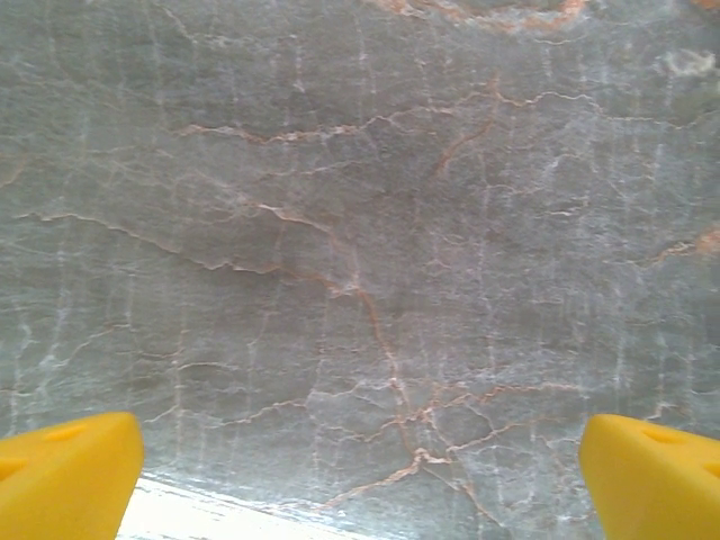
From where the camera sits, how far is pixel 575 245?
0.560 ft

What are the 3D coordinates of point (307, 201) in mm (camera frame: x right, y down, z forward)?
(-16, -23, 148)

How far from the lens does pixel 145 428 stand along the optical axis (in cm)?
13.8

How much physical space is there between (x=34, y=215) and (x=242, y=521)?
0.116 m

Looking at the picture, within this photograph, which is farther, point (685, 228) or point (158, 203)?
point (685, 228)

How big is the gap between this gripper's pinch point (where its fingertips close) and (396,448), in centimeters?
7.0

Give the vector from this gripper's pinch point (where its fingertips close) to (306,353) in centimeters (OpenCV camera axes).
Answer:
(-1.7, -0.7, 5.5)

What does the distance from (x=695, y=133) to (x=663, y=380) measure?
10.4 cm

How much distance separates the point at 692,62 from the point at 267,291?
19.5cm

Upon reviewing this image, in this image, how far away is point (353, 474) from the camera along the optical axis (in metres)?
0.153

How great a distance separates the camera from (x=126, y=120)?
135 mm

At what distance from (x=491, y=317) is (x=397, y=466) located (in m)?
0.063

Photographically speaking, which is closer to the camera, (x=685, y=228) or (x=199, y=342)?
(x=199, y=342)

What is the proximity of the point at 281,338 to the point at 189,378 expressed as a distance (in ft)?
0.104

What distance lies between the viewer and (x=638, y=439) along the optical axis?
0.253 feet

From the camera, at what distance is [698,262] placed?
0.184m

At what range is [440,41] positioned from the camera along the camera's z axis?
157 millimetres

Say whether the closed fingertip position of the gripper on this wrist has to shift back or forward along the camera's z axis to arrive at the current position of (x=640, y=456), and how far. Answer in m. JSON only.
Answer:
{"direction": "back", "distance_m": 0.018}

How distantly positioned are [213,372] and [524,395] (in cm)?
11.4

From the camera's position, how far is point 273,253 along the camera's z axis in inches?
5.73

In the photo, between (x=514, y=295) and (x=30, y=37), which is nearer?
(x=30, y=37)

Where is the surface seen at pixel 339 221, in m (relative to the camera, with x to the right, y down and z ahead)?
(-0.005, -0.017, 0.150)

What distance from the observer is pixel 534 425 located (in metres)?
0.168

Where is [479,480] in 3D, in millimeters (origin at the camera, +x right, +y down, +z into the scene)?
(47, 78, 164)

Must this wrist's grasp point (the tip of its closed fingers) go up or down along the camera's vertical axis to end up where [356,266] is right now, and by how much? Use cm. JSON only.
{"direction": "up", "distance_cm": 3.6}
